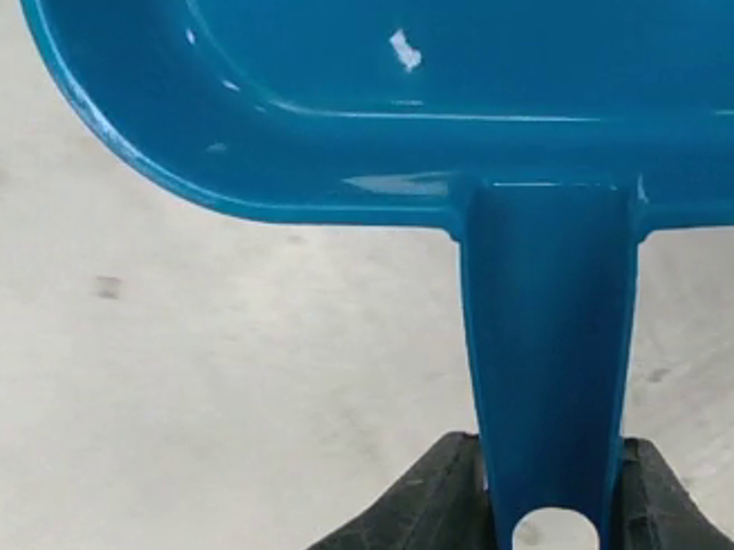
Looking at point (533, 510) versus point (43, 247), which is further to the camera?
point (43, 247)

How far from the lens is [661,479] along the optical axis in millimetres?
116

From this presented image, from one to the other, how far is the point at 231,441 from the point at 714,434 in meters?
0.15

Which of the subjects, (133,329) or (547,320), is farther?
(133,329)

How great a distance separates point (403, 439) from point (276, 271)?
0.06 m

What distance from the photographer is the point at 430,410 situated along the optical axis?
296mm

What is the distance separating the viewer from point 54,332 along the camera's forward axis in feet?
1.05

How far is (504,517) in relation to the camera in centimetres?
12.4

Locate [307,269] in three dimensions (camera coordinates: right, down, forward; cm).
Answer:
(-1.6, -0.1, 30.0)

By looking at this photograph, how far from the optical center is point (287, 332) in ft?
1.00

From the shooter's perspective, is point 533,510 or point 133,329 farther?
point 133,329

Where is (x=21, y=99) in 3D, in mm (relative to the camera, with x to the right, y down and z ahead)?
(-97, -50, 314)

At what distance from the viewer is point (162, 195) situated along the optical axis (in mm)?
308

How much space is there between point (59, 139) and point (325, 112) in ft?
0.58

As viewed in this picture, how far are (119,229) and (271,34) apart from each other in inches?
6.62

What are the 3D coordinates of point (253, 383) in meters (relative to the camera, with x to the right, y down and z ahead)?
(-0.033, 0.033, 0.308)

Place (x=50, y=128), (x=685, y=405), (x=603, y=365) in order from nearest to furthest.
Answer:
(x=603, y=365)
(x=685, y=405)
(x=50, y=128)

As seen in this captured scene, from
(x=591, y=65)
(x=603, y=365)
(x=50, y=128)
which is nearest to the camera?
(x=603, y=365)

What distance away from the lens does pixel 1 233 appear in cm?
32.0

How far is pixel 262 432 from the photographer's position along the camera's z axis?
309 millimetres

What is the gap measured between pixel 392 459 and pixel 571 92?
0.18 metres

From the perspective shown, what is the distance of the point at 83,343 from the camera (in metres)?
0.32

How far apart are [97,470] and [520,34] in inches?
8.93
